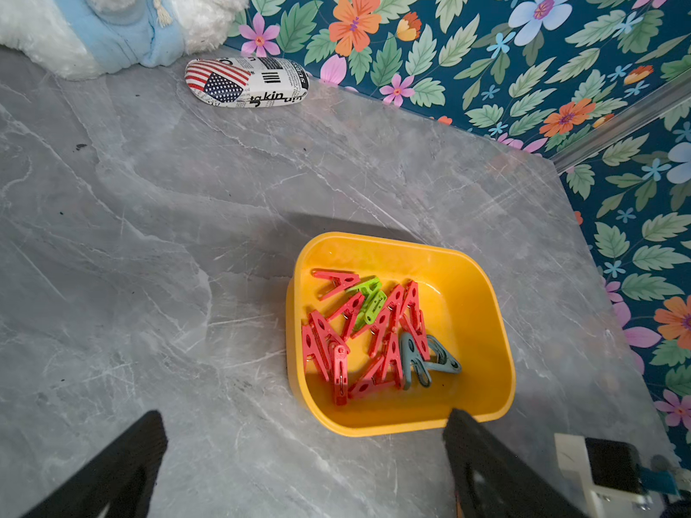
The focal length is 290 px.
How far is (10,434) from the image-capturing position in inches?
6.74

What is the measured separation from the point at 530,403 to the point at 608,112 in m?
0.598

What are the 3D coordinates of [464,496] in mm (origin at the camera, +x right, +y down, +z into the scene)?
(34, 65, 90)

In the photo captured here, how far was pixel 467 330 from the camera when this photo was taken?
14.43 inches

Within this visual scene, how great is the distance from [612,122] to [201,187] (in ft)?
2.706

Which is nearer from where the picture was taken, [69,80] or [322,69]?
[69,80]

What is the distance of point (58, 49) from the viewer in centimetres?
22.5

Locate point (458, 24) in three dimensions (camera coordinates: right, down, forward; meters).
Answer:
(0.159, -0.319, 0.444)

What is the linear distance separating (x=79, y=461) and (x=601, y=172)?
3.140ft

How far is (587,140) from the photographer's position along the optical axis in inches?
28.00

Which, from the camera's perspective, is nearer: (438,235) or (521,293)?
(438,235)

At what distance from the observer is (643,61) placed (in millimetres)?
573

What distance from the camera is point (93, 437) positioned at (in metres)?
0.192

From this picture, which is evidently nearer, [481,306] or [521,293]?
[481,306]

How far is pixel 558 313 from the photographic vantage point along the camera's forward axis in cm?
52.6

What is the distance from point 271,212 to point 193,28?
203 mm

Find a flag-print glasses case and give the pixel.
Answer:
(245, 83)

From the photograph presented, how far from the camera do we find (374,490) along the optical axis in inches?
10.96
